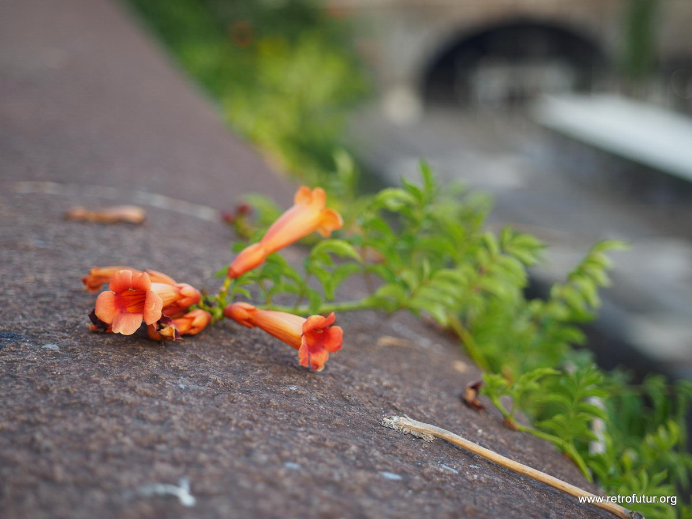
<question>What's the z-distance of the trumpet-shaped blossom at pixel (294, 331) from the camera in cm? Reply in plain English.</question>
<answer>From where the picture was taken, the trumpet-shaped blossom at pixel (294, 331) is about 56.4 cm away.</answer>
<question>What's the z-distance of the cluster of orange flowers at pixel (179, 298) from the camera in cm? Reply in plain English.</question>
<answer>From where the picture was taken, the cluster of orange flowers at pixel (179, 298) is about 56.1 cm away.</answer>
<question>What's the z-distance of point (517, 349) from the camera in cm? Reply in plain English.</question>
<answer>From where the picture was taken, point (517, 349) is about 80.2 cm away.</answer>
